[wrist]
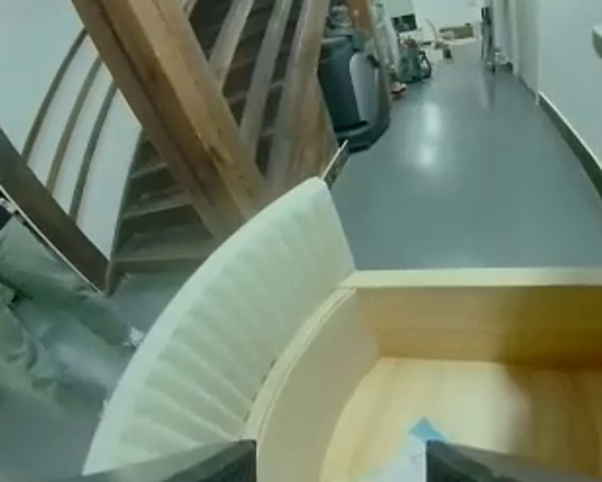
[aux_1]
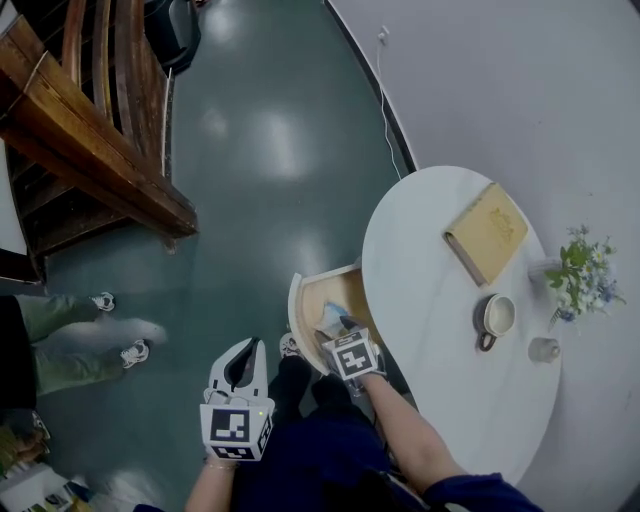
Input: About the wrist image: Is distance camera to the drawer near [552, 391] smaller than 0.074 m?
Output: no
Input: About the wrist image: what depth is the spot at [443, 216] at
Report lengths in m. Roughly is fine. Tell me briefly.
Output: Maybe 1.1 m.
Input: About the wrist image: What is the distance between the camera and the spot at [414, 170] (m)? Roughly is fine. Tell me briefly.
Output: Approximately 1.5 m.
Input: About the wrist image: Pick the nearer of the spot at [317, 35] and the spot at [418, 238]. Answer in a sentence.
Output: That would be the spot at [418, 238].
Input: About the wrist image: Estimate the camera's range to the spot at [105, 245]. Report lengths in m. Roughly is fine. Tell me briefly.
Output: 1.8 m from the camera.
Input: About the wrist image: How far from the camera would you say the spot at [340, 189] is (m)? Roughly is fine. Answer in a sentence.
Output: It's 1.6 m away.
